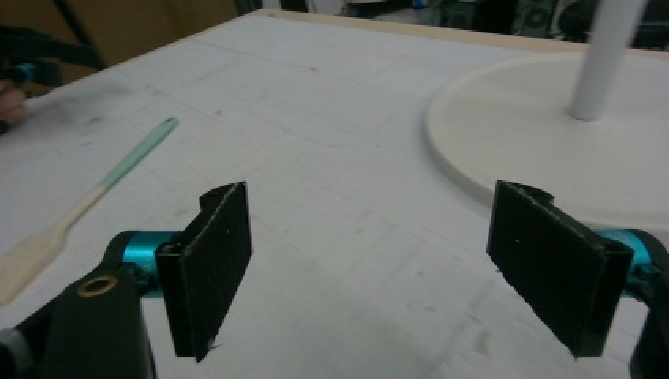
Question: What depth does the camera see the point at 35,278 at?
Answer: about 21.1 cm

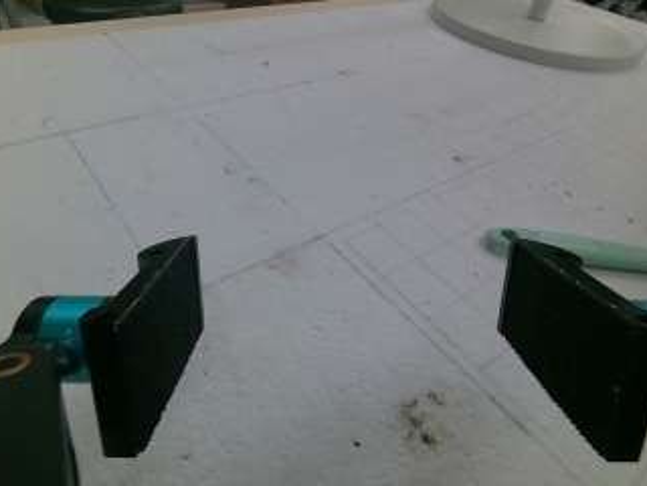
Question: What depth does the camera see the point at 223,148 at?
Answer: about 22.6 cm

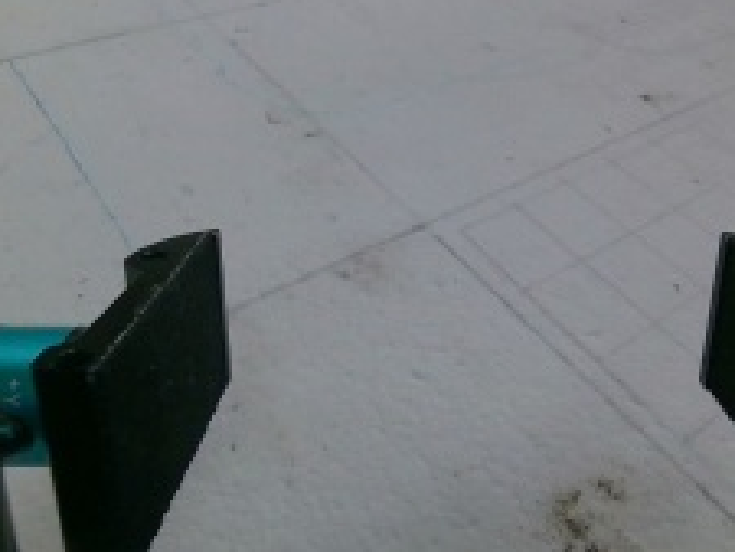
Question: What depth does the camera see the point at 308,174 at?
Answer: about 19.5 cm

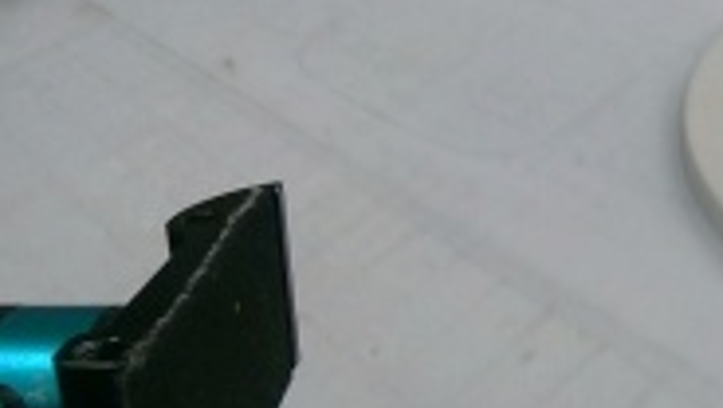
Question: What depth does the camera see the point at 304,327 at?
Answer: about 26.1 cm

